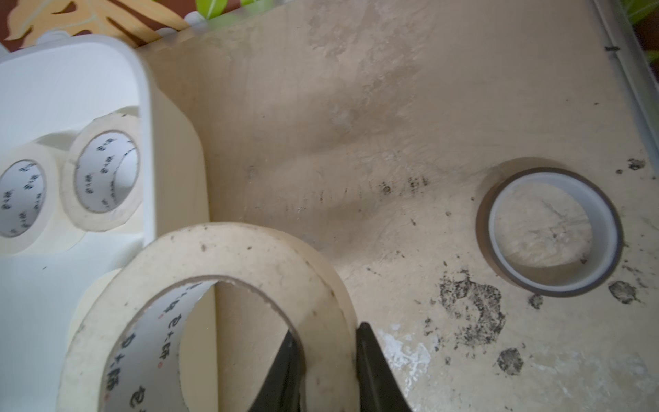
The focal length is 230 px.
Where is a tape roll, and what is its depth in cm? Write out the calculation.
Position in the image: (593, 272)
Endpoints: (522, 287), (578, 175)
Span in the image = sqrt((578 - 522)^2 + (287 - 175)^2) = 125 px
True span ≈ 9.2 cm
Distance = focal length * true span / span in the image = 230 * 9.2 / 125 = 16.9 cm
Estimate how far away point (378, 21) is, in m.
0.243
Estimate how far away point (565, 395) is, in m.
0.173
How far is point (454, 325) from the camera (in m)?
0.193
